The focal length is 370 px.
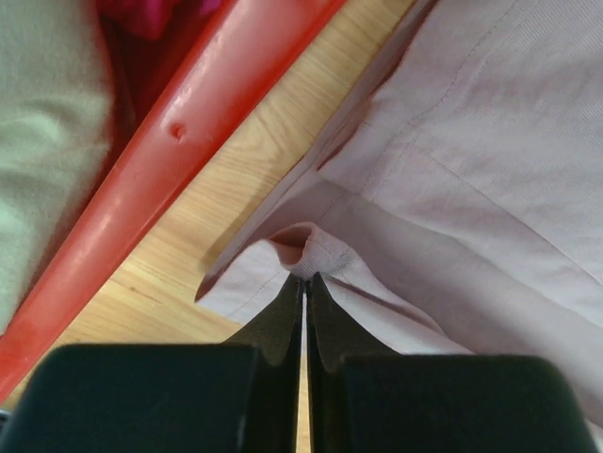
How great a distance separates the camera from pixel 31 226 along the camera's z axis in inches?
3.83

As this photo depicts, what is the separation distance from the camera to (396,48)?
12.7cm

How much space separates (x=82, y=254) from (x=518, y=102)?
151mm

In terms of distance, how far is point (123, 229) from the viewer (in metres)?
0.083

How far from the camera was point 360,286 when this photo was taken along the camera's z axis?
0.642ft

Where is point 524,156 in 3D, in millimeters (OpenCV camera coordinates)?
(90, -30, 152)

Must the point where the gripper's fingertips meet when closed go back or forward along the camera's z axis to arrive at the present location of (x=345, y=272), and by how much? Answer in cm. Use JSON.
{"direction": "forward", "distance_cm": 3.4}

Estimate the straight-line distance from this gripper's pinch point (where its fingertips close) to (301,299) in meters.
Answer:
0.037

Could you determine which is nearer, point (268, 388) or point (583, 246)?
point (268, 388)

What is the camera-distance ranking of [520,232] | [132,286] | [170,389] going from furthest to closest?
[132,286]
[520,232]
[170,389]

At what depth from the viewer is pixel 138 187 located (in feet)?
0.249

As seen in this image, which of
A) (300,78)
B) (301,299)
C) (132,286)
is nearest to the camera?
(301,299)

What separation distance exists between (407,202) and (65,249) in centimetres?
13.2

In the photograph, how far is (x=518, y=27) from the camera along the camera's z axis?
4.69 inches

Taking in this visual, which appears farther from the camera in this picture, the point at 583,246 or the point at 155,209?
the point at 583,246

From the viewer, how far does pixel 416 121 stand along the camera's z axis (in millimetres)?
143

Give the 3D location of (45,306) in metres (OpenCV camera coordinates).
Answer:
(-0.075, 0.022, 0.103)

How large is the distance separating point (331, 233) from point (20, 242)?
119 millimetres

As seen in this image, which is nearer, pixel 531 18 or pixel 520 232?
pixel 531 18

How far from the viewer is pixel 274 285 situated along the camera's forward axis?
0.632 ft

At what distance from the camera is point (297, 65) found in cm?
13.4

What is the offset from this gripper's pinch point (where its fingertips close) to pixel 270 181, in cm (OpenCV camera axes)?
(-1.5, -4.2, 1.6)

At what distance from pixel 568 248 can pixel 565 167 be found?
0.049m

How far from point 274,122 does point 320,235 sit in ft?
0.167

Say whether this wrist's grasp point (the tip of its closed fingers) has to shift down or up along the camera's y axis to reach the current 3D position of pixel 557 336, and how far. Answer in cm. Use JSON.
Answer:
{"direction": "down", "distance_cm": 4.4}

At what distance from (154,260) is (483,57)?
0.181 meters

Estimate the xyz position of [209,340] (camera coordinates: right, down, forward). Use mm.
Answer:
(-65, 74, 244)
